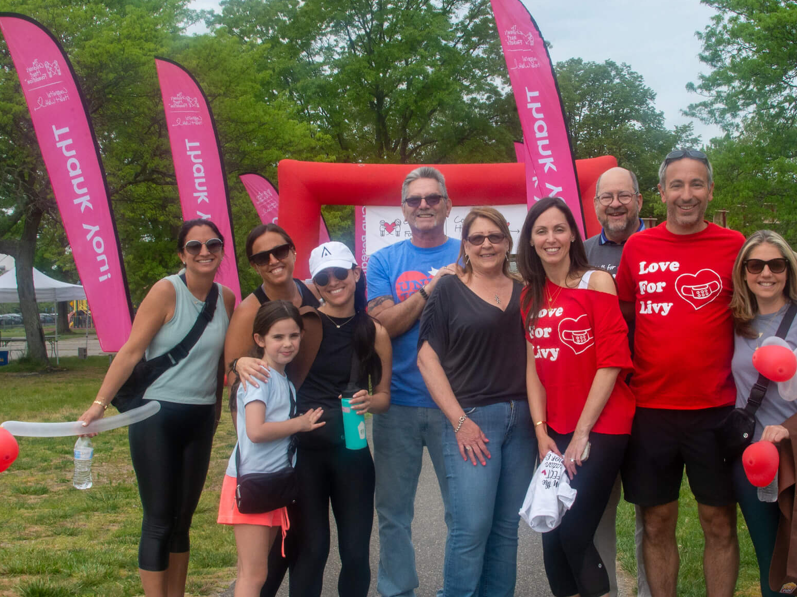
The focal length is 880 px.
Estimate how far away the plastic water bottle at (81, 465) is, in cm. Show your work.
Edge pixels: (84, 435), (82, 489)
Actual span: about 23.2 cm
Span in pixels = sqrt((84 - 82)^2 + (489 - 435)^2) = 54 px
Depth = focal length * actual span / span in pixels = 880 * 23.2 / 54 = 378.1 cm
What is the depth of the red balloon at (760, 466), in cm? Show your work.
Edge pixels: (760, 440), (760, 487)
Actual span: about 17.2 cm
Span in pixels = 487 - 440 = 47 px
Depth = focal length * actual span / span in pixels = 880 * 17.2 / 47 = 322.0 cm
